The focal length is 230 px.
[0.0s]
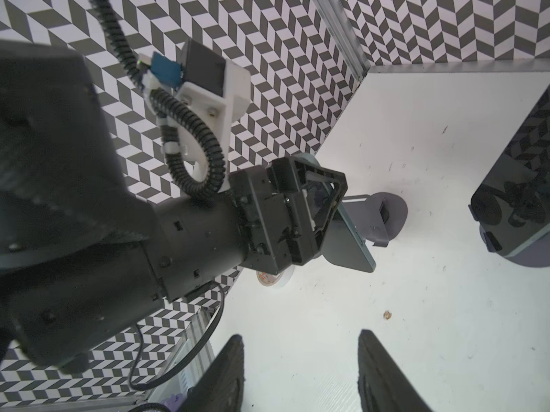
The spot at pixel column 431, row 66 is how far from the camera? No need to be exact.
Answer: 44 centimetres
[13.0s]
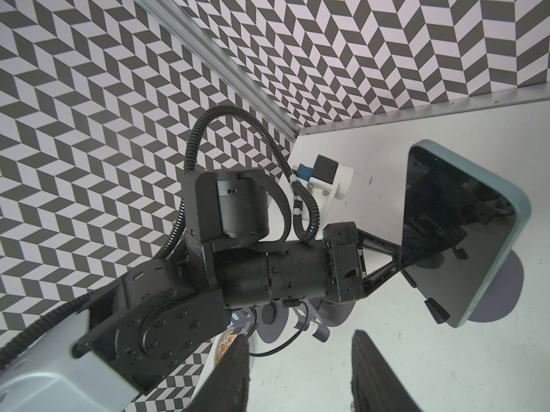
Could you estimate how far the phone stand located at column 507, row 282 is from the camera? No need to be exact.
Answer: 20 centimetres
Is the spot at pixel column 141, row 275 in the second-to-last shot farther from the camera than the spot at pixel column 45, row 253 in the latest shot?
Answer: no
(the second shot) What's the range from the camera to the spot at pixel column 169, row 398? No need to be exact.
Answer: 52 centimetres
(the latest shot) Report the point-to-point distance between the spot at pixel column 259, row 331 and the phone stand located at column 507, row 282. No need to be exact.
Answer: 36 centimetres
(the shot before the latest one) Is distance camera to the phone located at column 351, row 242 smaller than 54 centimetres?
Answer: yes
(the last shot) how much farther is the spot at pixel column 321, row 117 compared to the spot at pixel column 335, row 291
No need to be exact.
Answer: 32 centimetres
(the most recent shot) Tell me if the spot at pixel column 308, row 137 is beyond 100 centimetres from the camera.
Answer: no
